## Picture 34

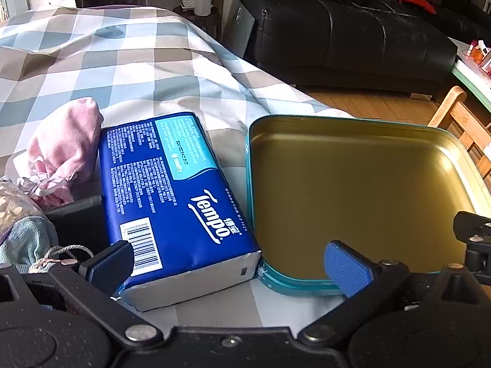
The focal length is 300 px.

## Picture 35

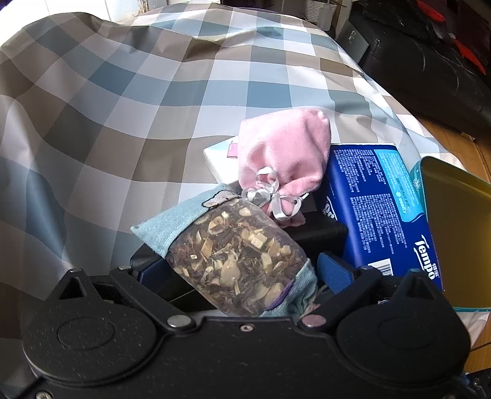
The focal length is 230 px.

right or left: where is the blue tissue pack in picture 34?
Left.
